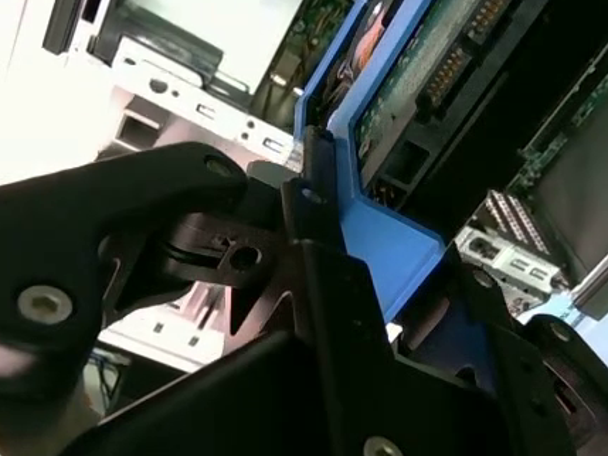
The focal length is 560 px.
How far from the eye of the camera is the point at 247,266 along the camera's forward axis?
0.371 feet

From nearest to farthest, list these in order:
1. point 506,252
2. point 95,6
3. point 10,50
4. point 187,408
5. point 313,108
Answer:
1. point 187,408
2. point 313,108
3. point 95,6
4. point 506,252
5. point 10,50

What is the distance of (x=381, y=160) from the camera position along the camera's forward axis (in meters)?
0.132

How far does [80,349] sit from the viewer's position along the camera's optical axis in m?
0.068

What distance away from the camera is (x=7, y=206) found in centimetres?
8.0

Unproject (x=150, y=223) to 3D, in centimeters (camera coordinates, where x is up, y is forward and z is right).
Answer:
(0.1, 9.5, -2.5)

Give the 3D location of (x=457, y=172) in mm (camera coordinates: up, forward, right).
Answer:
(13, 128, 35)

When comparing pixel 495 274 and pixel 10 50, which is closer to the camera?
pixel 495 274

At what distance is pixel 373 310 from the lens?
89 mm

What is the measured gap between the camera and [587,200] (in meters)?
0.392

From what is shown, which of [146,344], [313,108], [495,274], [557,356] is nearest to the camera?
[557,356]

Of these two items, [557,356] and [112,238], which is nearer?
[112,238]

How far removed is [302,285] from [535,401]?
0.042 m

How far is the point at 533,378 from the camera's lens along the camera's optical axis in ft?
0.304

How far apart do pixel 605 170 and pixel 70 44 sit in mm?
350

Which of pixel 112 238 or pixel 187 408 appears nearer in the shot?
pixel 187 408

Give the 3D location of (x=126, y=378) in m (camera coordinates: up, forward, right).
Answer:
(-0.364, 1.365, -0.426)

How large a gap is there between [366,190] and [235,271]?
0.131ft

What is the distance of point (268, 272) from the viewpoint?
4.47 inches

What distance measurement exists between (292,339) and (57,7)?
24.0cm

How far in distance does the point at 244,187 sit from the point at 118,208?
1.25 inches

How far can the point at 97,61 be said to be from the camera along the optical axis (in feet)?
0.906

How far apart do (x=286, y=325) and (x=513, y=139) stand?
69 mm
